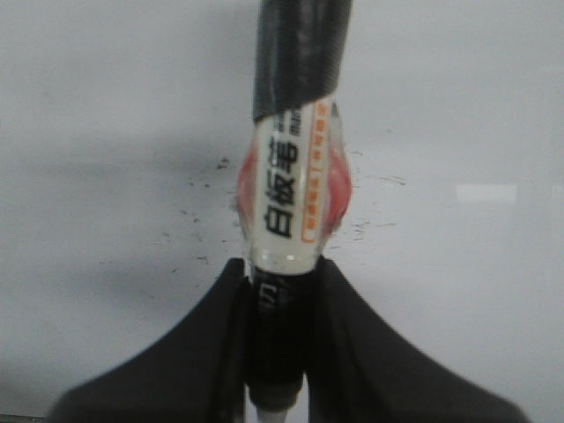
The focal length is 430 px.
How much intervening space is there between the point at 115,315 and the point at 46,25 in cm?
18.5

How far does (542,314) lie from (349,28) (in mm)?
195

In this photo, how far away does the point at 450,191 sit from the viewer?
0.632ft

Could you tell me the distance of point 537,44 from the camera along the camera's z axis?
149 mm

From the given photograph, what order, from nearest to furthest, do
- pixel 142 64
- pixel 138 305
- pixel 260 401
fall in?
pixel 260 401 < pixel 142 64 < pixel 138 305

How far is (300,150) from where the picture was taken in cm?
9.3

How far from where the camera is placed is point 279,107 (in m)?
0.091

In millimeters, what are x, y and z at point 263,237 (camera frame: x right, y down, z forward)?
(-5, 11, 100)

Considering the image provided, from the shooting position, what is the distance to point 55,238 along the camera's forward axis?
0.773 ft

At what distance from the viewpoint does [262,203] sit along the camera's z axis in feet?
0.320

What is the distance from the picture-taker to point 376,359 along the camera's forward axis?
73 millimetres

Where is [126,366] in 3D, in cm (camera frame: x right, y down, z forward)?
(-2.4, 2.7, 6.8)

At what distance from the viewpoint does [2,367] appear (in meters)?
0.344

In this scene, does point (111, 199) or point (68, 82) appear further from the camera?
point (111, 199)

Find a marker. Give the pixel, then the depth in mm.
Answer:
(293, 189), 95 mm

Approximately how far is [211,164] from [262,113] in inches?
4.09

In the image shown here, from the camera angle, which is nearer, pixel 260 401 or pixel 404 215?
pixel 260 401

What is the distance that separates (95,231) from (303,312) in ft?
0.530
